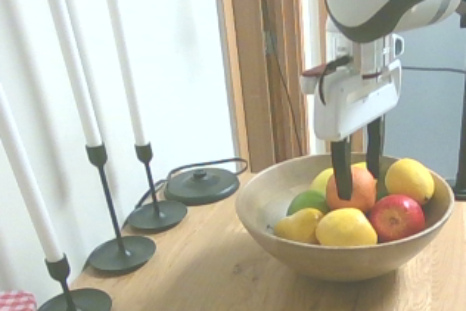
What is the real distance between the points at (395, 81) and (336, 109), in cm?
17.5
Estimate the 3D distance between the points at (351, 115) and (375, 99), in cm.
7.0
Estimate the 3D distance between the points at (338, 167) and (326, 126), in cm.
8.4
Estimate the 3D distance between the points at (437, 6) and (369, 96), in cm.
16.4
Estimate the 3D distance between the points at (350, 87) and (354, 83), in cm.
1.2
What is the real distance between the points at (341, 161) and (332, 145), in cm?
2.5
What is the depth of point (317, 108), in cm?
71.9
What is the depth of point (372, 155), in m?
0.864
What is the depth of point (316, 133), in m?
0.733
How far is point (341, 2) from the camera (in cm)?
59.8
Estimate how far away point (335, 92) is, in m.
0.703
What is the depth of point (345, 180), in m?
0.796
